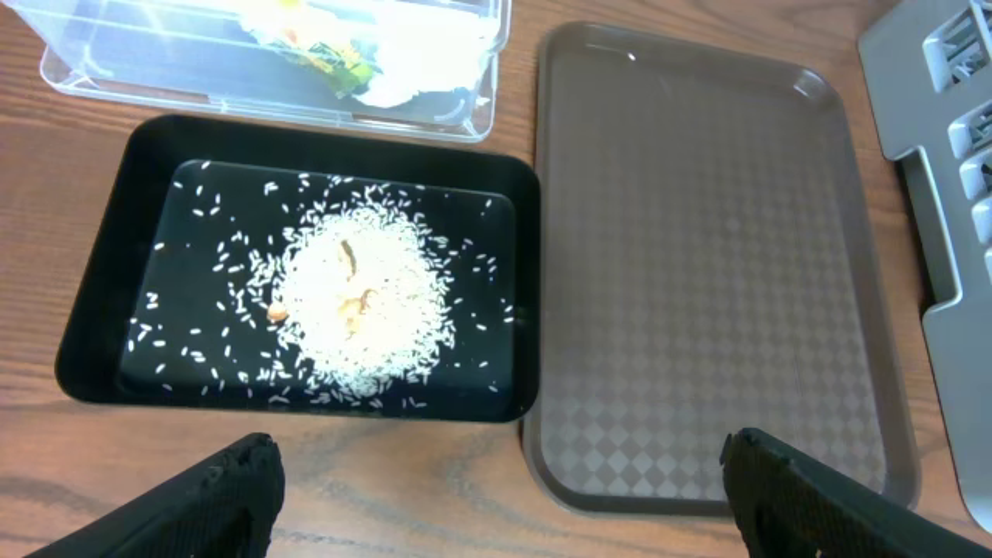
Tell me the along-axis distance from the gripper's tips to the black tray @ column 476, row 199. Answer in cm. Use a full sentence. The approach-axis offset between the TCP and the black tray @ column 476, row 199 is 30.9 cm.
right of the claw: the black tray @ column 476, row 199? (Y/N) N.
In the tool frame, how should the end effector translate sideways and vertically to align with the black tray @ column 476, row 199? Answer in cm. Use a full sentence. Aligning the claw with the black tray @ column 476, row 199 in the gripper's frame takes 1.8 cm left and 4.4 cm down.
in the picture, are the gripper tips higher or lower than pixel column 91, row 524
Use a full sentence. The gripper tips are higher in the picture.
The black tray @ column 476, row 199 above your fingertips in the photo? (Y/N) Y.
